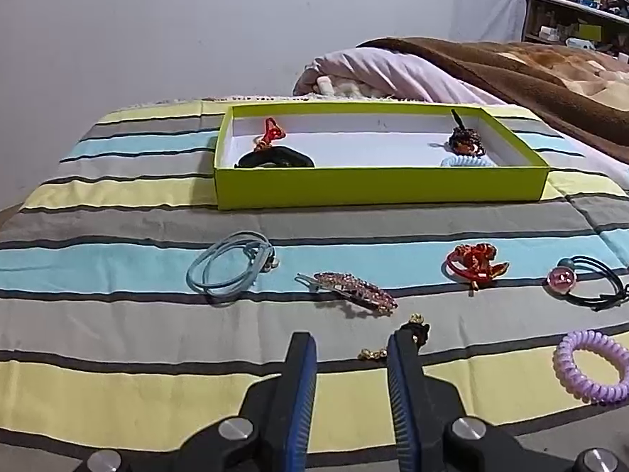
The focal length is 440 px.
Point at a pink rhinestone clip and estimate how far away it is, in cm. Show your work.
Position in the image: (356, 291)
Edges: (310, 274), (396, 305)
Apparent span = sqrt((396 - 310)^2 + (305 - 274)^2) = 91 px
Actual span: about 5.4 cm
Distance = focal length * actual span / apparent span = 440 * 5.4 / 91 = 26.1 cm
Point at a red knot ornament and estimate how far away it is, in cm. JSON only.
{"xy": [475, 266], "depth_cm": 27.2}
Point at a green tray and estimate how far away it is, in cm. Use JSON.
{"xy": [381, 184], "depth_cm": 32.9}
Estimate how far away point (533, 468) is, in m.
0.067
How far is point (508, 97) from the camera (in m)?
0.742
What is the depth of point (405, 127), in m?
0.466
